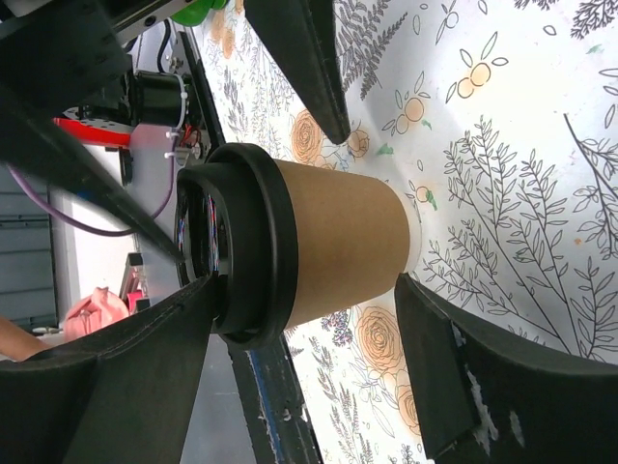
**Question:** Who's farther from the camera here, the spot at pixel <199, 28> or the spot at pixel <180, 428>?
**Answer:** The spot at pixel <199, 28>.

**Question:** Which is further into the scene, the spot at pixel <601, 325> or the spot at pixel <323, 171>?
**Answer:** The spot at pixel <323, 171>.

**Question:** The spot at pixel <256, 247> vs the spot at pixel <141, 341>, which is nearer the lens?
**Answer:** The spot at pixel <141, 341>.

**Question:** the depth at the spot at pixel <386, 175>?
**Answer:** 0.210 m.

